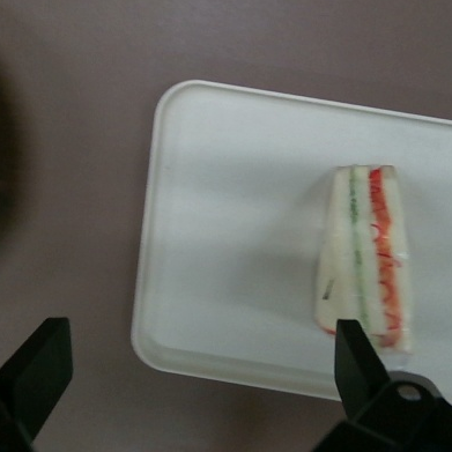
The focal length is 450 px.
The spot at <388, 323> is 84 millimeters above the table.
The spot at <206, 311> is 0 millimeters above the table.
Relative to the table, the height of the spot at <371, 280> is 64 millimeters.
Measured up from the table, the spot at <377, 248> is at 52 millimeters.
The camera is 370 millimeters above the table.
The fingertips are 222 millimeters off the table.
